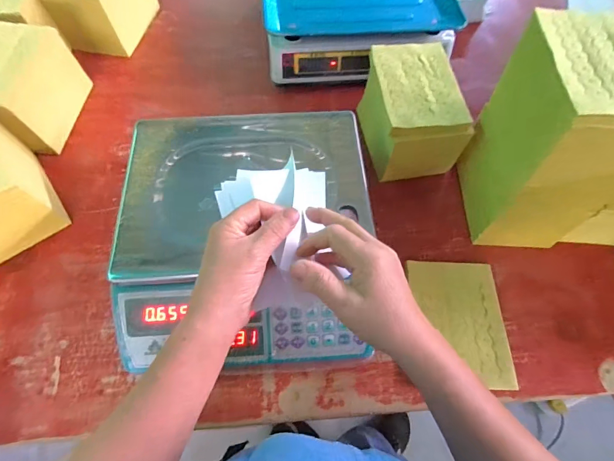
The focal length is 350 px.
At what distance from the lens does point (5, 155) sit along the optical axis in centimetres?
44.6

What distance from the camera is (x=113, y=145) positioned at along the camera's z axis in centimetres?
58.0

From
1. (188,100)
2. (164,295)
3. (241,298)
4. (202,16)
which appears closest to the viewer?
(241,298)

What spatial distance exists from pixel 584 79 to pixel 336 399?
42.4cm

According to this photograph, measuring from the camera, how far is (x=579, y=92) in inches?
12.68

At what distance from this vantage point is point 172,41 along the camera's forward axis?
69.0 centimetres

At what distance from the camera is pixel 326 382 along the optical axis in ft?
1.399

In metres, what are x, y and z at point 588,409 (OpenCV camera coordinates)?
(1.044, 0.661, 1.292)

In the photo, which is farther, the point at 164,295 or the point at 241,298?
the point at 164,295

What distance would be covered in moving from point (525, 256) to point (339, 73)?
0.409 meters

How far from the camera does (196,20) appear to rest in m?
0.730

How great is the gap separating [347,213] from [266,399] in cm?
24.0

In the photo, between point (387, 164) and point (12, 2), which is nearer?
point (387, 164)

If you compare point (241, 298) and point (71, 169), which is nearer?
point (241, 298)

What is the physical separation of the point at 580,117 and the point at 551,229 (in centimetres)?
19.8

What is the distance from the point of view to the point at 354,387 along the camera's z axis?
0.419 meters

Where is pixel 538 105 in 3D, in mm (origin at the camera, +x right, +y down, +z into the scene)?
(245, -133, 370)

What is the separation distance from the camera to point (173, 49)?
68.1 cm

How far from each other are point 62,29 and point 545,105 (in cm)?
75.4

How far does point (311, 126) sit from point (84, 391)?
1.415 ft

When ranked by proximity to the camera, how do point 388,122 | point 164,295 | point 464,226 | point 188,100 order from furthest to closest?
point 188,100 > point 464,226 > point 388,122 > point 164,295

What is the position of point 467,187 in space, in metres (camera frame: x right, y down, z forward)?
(0.244, -0.065, 0.531)

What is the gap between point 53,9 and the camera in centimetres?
58.8
